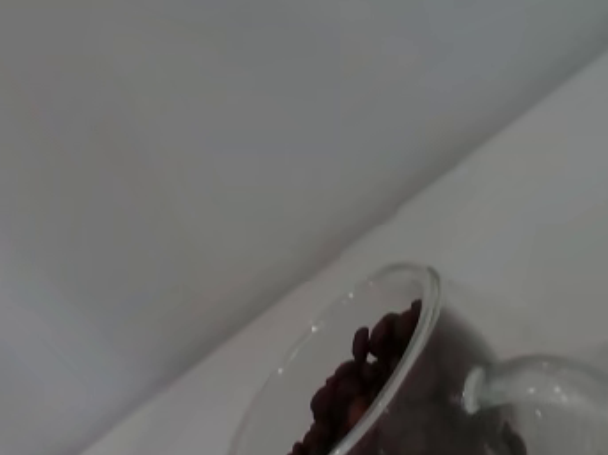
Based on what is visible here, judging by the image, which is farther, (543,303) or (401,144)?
(401,144)

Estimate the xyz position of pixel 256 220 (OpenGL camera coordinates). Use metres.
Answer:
(-0.028, 0.004, -0.631)

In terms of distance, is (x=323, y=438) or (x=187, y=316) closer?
(x=323, y=438)

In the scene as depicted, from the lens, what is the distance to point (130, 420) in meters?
0.731

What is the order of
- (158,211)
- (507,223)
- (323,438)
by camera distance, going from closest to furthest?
(323,438)
(507,223)
(158,211)

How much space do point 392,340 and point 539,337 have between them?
0.302 feet

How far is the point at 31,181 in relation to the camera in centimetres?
64.4

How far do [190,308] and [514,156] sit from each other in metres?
0.253

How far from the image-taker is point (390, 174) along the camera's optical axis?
59.8 cm

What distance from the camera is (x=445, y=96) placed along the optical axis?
0.567 meters

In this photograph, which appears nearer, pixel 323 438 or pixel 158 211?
pixel 323 438

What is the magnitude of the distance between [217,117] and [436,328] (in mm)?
342

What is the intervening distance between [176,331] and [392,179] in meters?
0.188

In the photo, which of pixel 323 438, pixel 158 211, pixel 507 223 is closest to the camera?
pixel 323 438

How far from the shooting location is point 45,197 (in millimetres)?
649

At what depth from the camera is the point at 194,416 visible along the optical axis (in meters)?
0.620

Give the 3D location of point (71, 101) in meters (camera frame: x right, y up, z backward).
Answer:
(-0.132, 0.072, -0.606)

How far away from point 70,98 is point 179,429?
0.202 metres

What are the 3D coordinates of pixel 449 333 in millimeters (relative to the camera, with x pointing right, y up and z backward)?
(37, -27, -279)

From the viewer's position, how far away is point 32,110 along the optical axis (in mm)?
614

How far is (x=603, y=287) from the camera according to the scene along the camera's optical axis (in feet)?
1.212

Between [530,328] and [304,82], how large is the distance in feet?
0.767

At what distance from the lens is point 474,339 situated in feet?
0.939
